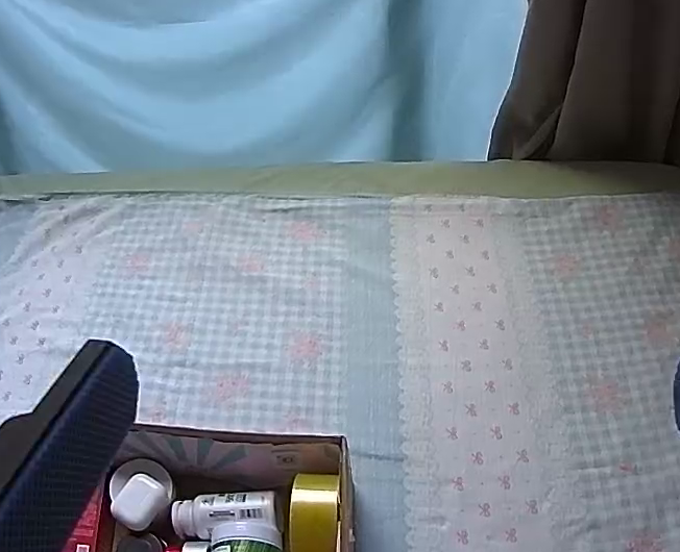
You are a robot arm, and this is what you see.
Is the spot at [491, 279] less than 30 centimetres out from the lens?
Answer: nope
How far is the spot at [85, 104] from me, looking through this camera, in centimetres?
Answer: 119.6 centimetres
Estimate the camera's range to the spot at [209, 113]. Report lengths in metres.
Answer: 1.191 metres
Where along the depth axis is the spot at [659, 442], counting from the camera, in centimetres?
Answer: 62.0 centimetres
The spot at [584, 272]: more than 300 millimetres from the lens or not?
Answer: yep
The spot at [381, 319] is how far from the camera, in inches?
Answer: 31.0 inches
